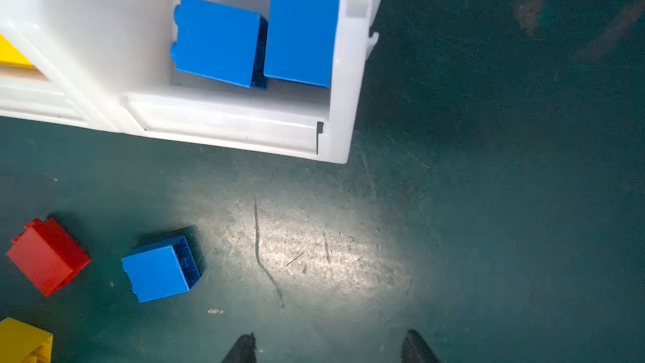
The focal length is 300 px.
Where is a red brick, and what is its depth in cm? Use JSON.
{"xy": [48, 257], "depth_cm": 19.9}
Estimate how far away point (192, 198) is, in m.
0.198
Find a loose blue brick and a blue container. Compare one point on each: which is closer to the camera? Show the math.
Loose blue brick: pixel (160, 268), depth: about 19.4 cm
Blue container: pixel (227, 123), depth: about 14.4 cm
Depths: 14.4 < 19.4
Closer: blue container
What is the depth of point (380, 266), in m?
0.197
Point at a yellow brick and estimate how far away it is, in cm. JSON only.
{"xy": [4, 360], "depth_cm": 20.4}
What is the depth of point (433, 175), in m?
0.182
